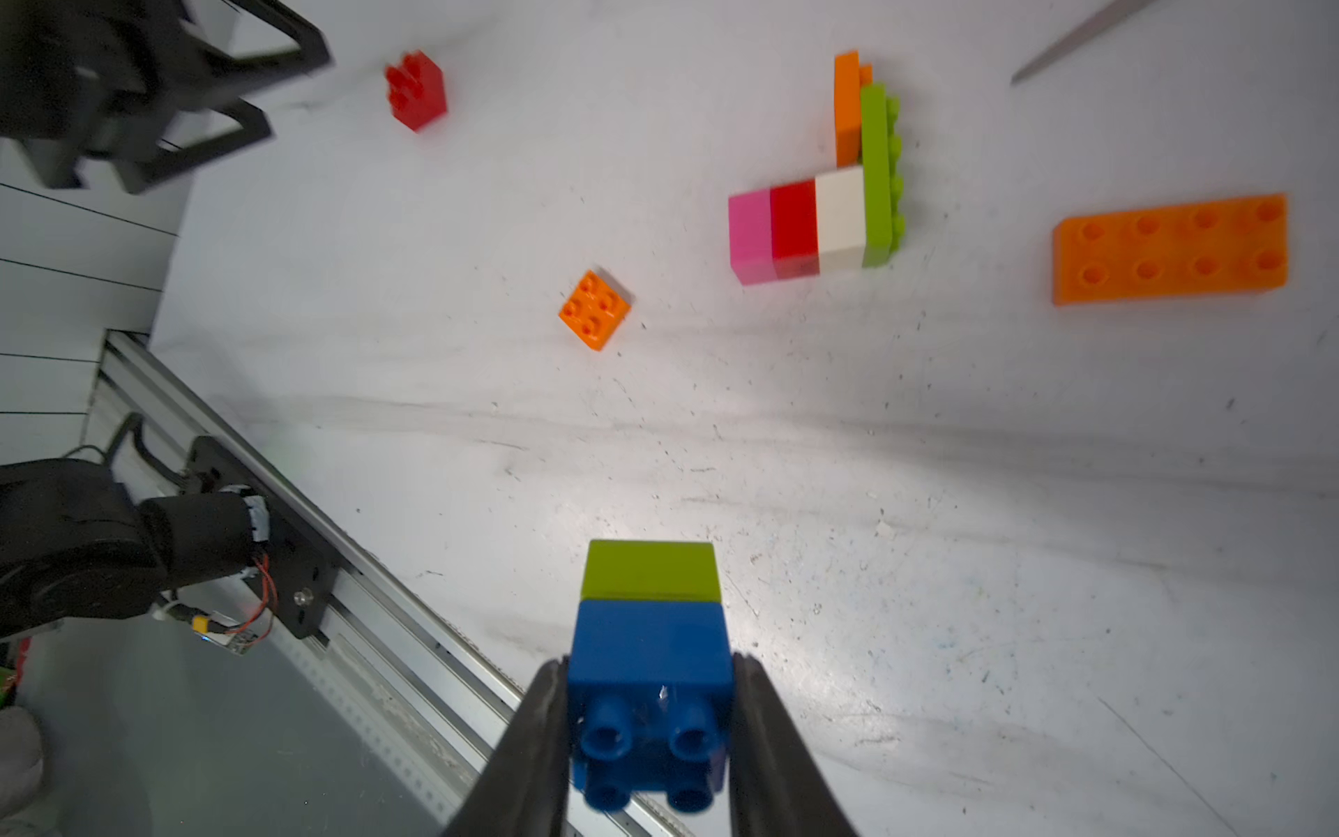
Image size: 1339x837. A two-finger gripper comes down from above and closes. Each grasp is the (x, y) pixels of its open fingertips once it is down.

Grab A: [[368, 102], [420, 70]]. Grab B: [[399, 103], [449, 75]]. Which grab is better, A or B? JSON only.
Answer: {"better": "B", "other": "finger_hits_object"}

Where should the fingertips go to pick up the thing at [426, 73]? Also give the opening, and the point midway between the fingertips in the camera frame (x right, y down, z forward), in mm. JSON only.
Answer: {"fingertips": [[386, 123], [466, 80]], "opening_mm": 74, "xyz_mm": [-158, -204, 325]}

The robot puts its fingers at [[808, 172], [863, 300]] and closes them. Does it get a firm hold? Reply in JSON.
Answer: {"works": true}

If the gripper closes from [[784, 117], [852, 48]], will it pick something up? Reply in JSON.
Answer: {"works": false, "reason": "slips"}

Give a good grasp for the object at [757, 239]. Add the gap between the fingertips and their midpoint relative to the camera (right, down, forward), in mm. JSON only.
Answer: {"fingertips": [[720, 211], [918, 156]], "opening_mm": 90, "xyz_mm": [77, -104, 225]}

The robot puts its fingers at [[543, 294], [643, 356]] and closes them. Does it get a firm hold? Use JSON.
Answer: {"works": true}

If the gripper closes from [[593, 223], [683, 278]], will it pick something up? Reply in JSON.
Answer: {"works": false, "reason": "misses"}

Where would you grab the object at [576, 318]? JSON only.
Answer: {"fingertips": [[568, 285], [629, 342]]}

